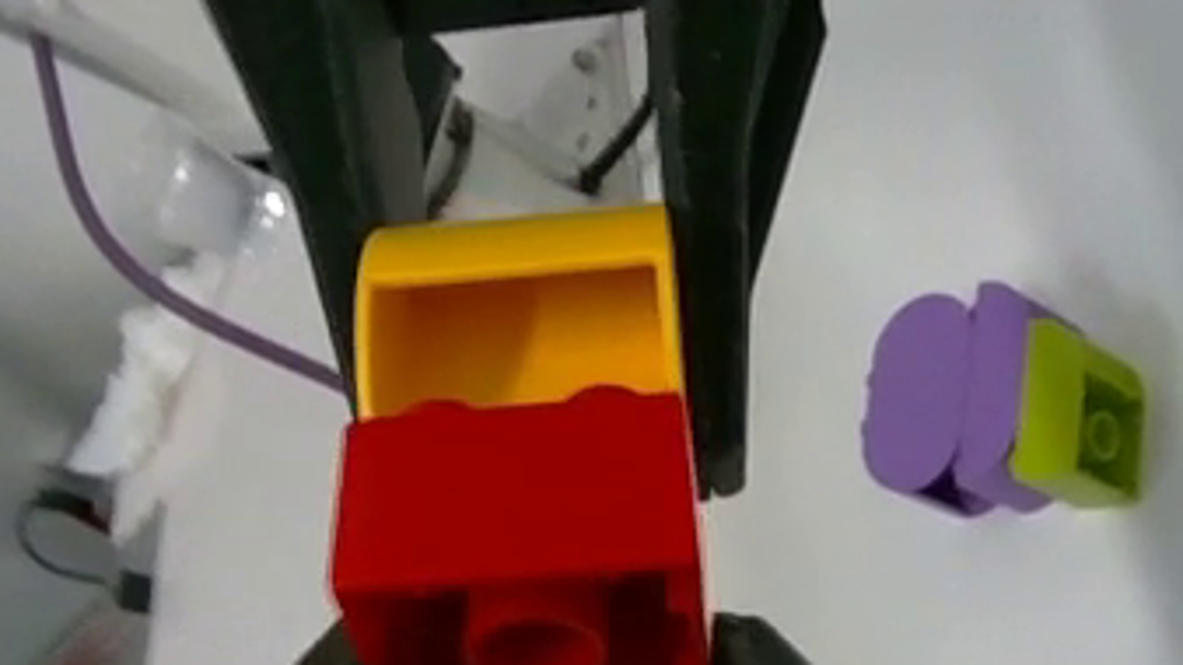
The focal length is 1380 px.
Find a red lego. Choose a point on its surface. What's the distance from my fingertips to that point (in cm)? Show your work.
Where the fingertips would meet: pixel (552, 648), depth ≈ 14.9 cm
Red lego: pixel (519, 544), depth ≈ 11.7 cm
Forward = object depth − fingertip depth = 11.7 − 14.9 = -3.2 cm
Right of the fingertips ≈ -0.2 cm
Down from the fingertips ≈ -1.3 cm
Total distance = √(forward² + right² + down²) = √((-3.2)² + (-0.2)² + (-1.3)²) = 3.5 cm
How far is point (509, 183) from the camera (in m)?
0.611
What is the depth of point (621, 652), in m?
0.131
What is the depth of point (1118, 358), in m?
0.385
